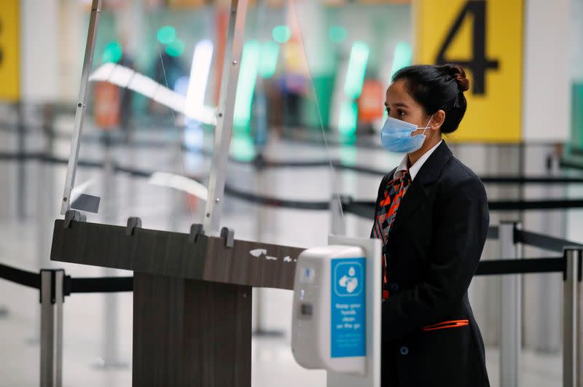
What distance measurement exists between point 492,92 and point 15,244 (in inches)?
316

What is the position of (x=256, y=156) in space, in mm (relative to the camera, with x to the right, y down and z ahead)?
(-215, -227, 10625)

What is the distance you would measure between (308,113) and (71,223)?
25.9 metres

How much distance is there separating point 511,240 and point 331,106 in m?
23.1

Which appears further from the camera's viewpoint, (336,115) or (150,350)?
(336,115)

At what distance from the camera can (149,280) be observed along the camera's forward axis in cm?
469

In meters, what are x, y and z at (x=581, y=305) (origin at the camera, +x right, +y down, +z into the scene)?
(1.17, 0.45, 7.02)

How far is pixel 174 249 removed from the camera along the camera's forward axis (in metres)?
4.34

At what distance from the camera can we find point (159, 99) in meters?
5.09

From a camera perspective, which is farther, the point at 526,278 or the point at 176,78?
the point at 526,278

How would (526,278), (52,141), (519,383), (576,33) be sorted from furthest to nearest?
1. (576,33)
2. (52,141)
3. (526,278)
4. (519,383)

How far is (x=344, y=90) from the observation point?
3003cm

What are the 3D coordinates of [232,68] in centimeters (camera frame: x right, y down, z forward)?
(-15, -31, 432)

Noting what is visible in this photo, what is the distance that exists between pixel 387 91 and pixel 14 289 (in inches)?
365

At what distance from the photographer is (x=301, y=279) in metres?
3.86

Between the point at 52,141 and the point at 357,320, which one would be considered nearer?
the point at 357,320

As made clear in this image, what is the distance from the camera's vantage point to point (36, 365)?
947cm

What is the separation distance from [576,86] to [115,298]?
21.4 meters

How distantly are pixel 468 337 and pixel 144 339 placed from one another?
3.01ft

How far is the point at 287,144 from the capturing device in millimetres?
32750

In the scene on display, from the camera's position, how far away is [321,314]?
3.77 m

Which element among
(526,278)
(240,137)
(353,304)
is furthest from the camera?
(526,278)

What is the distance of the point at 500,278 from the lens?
784 cm
